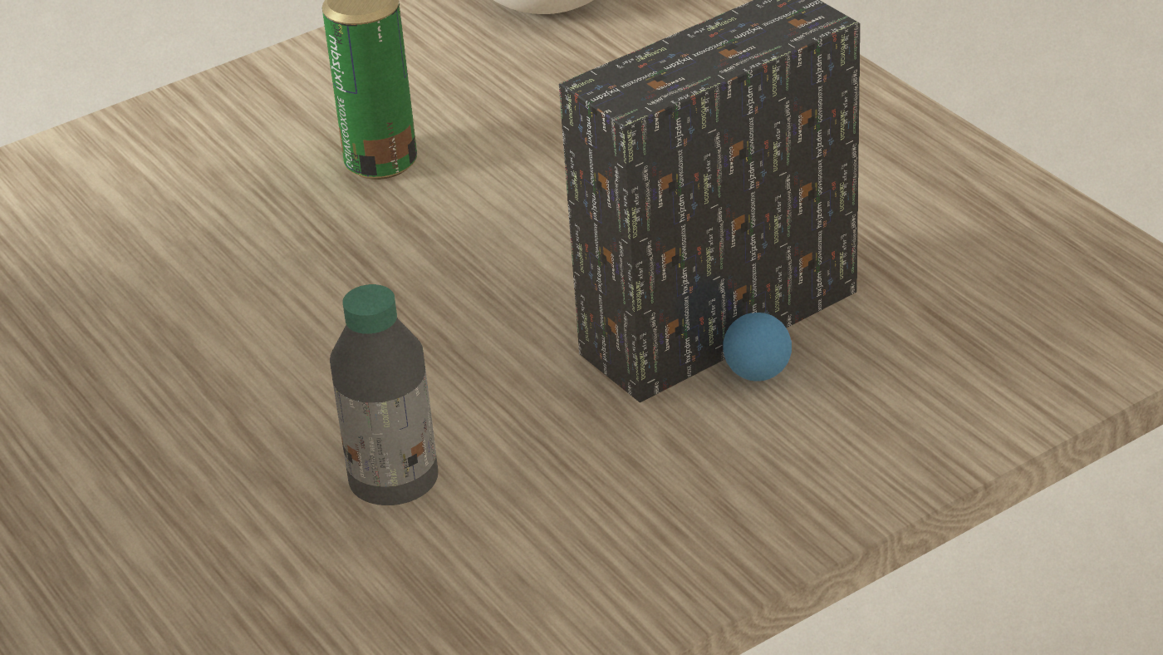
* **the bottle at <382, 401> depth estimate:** 1.39 meters
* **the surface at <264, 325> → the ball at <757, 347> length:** 0.33 meters
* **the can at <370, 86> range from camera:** 1.66 meters
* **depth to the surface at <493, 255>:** 1.63 meters
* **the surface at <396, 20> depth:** 1.65 meters
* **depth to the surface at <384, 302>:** 1.37 meters
